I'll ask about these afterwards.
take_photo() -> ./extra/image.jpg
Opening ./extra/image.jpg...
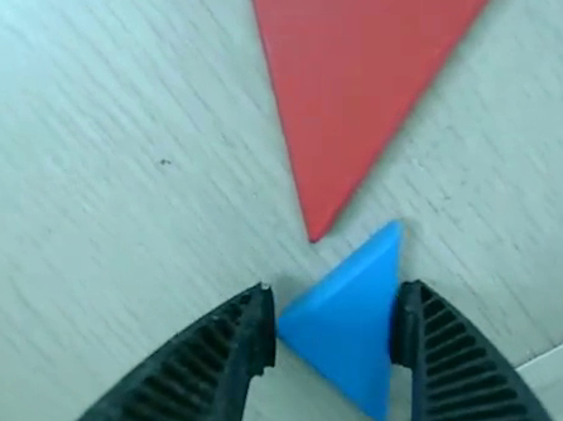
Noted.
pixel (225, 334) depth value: 11cm
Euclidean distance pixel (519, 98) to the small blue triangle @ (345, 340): 6cm
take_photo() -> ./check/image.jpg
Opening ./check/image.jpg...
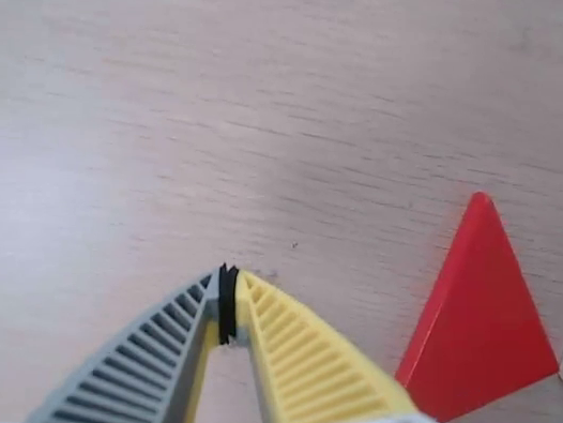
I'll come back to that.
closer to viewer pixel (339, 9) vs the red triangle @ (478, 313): Pixel (339, 9)
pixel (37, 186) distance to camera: 14cm
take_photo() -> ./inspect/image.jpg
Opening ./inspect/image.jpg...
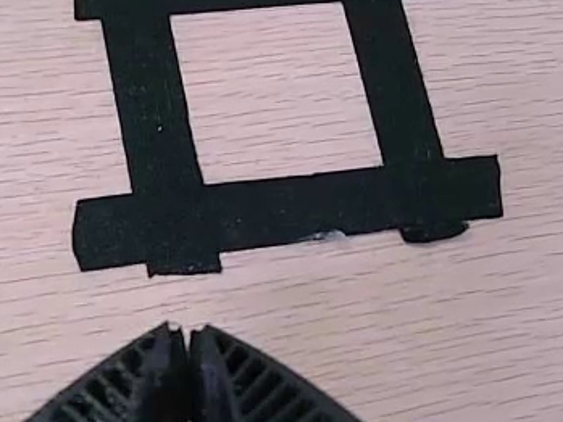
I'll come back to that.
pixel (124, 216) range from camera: 18cm
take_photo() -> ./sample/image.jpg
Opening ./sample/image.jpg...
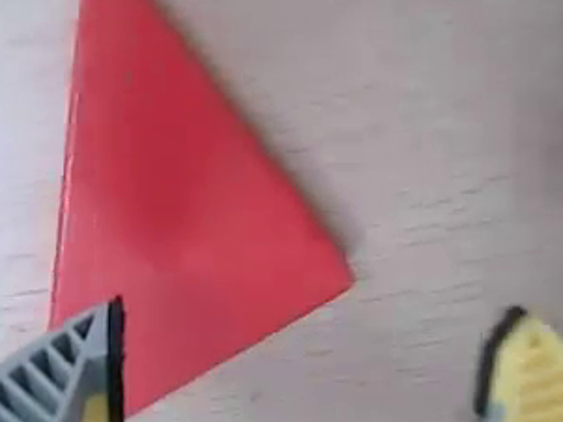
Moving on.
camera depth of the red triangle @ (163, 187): 14cm
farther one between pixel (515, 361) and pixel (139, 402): Pixel (139, 402)
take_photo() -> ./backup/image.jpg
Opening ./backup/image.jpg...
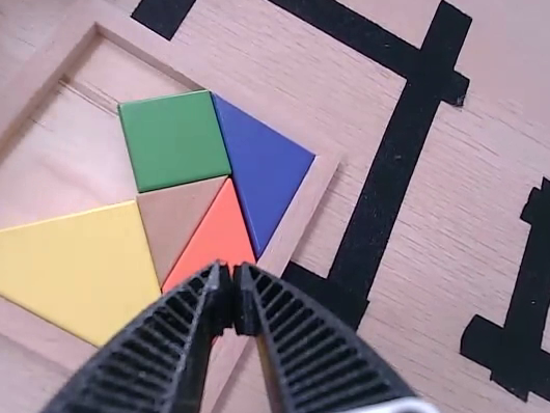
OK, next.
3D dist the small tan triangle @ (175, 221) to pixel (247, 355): 6cm
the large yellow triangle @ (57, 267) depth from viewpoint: 16cm
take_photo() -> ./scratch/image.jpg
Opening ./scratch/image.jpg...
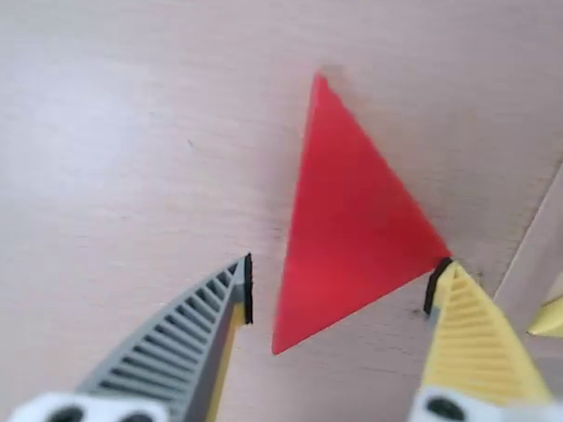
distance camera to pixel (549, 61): 11cm
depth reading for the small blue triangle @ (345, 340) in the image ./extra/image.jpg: 12cm
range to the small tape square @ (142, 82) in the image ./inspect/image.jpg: 19cm
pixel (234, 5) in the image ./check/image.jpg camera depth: 13cm
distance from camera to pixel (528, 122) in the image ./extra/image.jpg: 11cm
